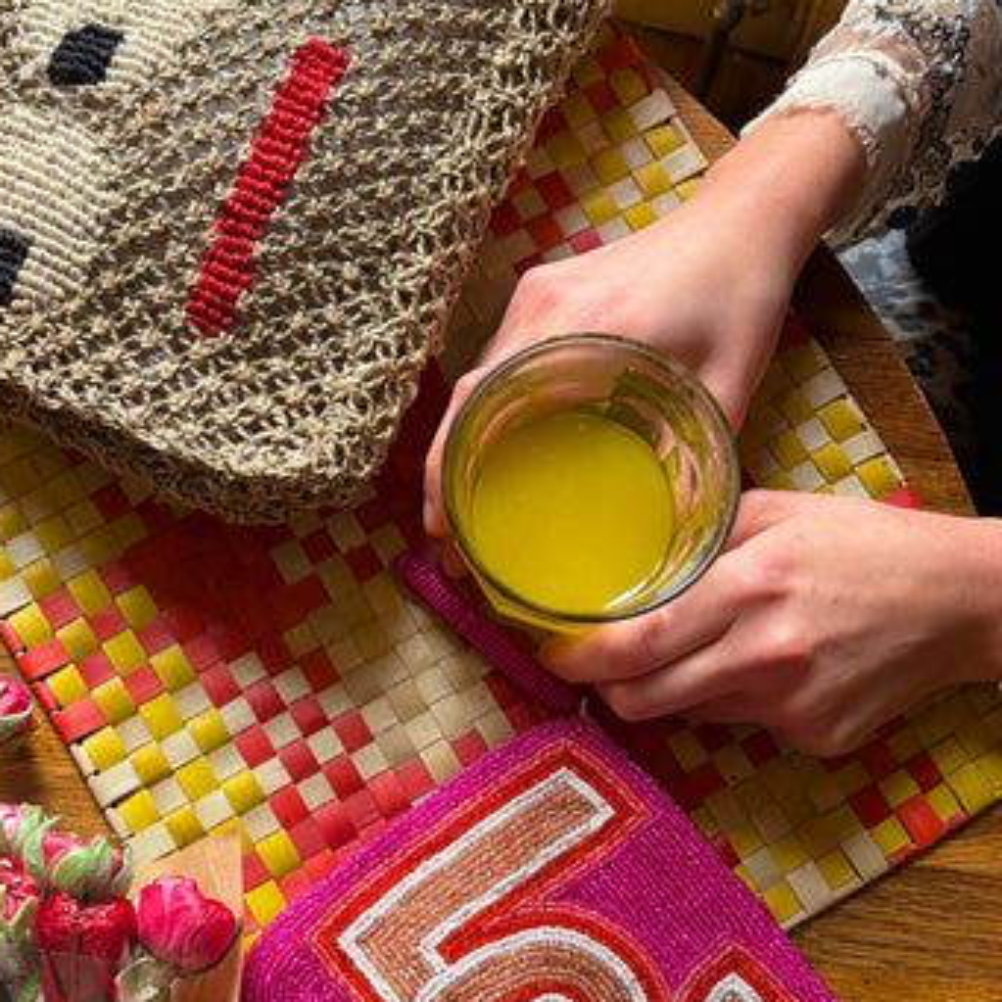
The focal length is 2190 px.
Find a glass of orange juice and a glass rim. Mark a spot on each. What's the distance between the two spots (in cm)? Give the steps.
Glass of orange juice: pixel (589, 480), depth ≈ 62.8 cm
Glass rim: pixel (689, 392), depth ≈ 62.2 cm
Offset in the image plane ≈ 3.7 cm
Depth offset = 62.8 - 62.2 = 0.6 cm
Straight-line distance = sqrt(offset in the image plane^2 + depth offset^2) = sqrt(3.7^2 + 0.6^2) = 3.7 cm
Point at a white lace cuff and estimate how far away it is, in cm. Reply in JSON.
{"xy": [862, 116], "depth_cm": 67.6}
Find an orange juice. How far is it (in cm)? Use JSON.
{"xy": [571, 509], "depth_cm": 62.7}
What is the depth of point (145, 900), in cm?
59.5
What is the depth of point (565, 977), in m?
0.649
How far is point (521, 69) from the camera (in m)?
0.653
